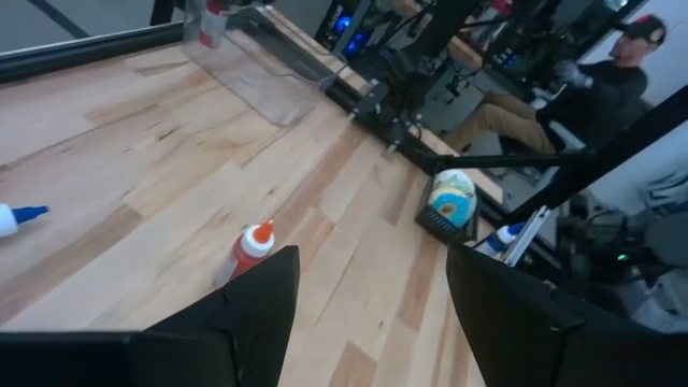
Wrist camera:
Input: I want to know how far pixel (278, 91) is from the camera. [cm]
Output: About 66.6 centimeters from the camera.
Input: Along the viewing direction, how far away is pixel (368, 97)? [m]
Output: 0.792 meters.
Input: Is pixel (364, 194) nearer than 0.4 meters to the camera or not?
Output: no
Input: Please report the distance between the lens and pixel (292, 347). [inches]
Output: Roughly 14.8 inches from the viewpoint.
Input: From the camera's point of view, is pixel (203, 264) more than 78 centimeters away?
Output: no
